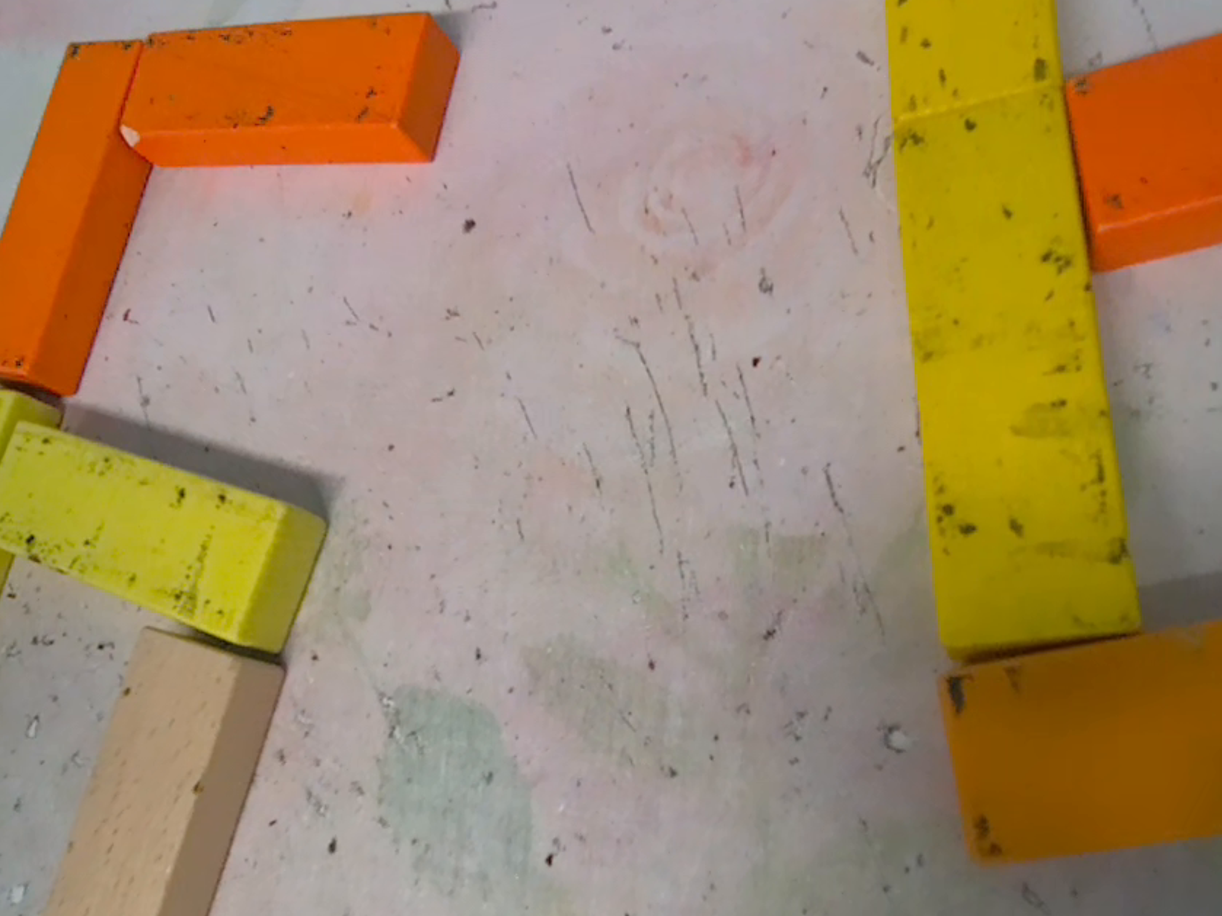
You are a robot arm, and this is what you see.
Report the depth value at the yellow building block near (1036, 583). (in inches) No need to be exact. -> Its depth is about 6 inches.
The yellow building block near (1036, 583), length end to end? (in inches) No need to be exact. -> My estimate is 4 inches.
